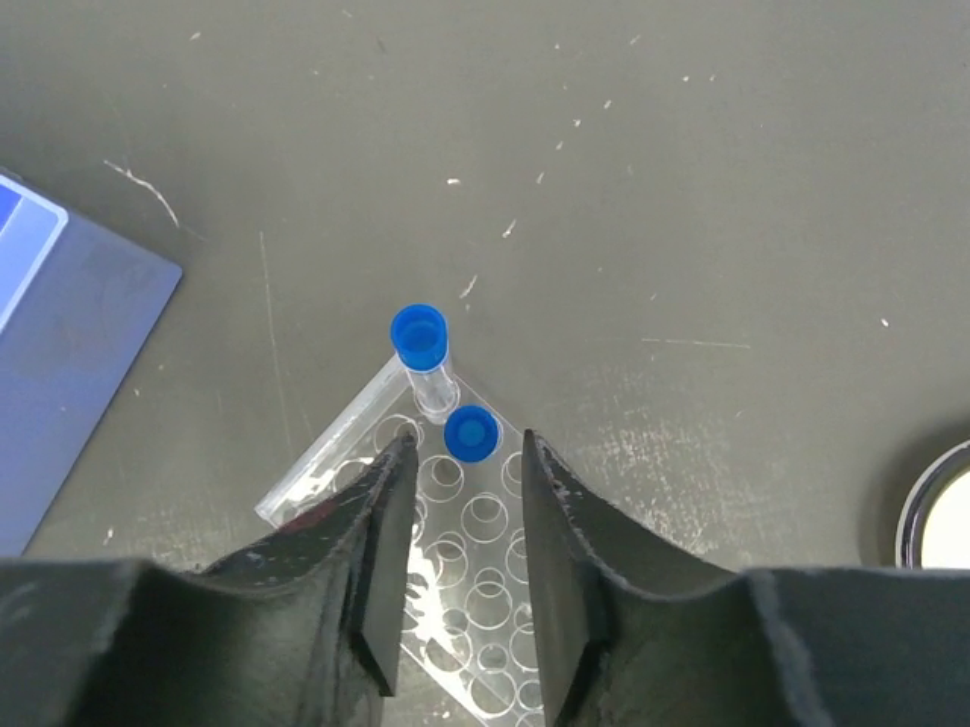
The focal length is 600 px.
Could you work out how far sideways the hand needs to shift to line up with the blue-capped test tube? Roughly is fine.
0.01 meters to the left
